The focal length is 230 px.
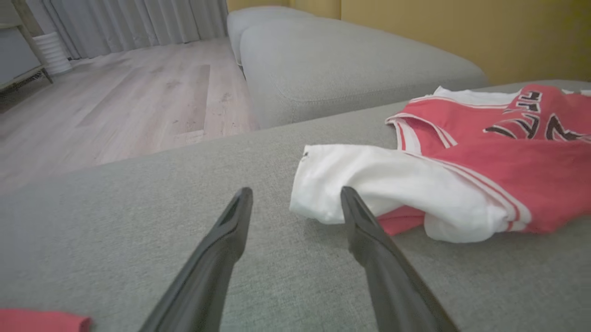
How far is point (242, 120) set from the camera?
1119 mm

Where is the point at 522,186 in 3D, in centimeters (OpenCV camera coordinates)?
(14.7, 0.6, 14.1)

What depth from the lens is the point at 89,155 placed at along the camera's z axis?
966 mm

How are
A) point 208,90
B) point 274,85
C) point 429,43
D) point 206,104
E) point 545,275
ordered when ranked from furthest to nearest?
point 208,90 > point 206,104 > point 429,43 > point 274,85 > point 545,275

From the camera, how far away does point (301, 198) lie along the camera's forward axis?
14.5 cm

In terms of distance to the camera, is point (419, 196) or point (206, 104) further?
point (206, 104)

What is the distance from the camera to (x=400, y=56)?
0.559 m

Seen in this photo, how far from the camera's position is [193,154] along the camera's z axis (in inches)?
10.58

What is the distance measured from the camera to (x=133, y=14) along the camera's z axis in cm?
256.8

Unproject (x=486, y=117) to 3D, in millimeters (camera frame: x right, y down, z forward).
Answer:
(216, -67, 249)

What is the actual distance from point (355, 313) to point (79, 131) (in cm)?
159.2

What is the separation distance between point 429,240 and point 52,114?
2.083 meters

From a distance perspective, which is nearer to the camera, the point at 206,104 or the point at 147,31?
the point at 206,104

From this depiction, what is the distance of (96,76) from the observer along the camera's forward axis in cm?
193.2

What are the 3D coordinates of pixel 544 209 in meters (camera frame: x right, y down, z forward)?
(0.145, 0.019, 0.125)

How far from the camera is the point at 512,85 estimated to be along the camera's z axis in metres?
0.409

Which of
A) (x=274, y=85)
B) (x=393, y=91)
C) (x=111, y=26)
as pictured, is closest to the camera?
(x=393, y=91)

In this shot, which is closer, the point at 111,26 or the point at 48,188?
the point at 48,188

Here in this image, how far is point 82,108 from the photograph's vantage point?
4.568ft

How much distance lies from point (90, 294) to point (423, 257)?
21.6cm

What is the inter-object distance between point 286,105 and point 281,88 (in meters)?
0.058

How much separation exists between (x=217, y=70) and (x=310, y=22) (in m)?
1.048

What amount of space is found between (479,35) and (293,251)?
0.792 meters
